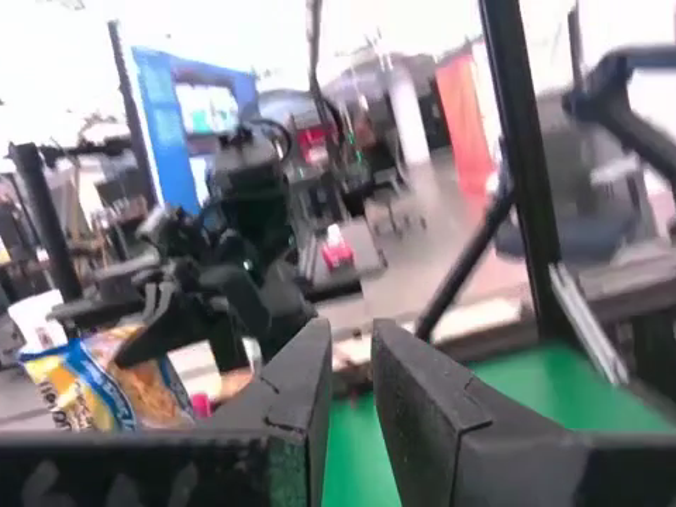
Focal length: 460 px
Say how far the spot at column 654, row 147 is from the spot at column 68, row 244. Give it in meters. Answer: about 1.189 meters
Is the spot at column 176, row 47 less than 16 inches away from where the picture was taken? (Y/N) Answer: N
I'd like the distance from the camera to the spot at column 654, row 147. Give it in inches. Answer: about 26.2 inches
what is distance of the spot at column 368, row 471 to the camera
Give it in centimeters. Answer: about 48.9 centimeters
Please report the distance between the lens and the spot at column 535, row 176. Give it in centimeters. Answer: about 58.1 centimeters
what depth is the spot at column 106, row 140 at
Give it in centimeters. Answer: about 112.2 centimeters
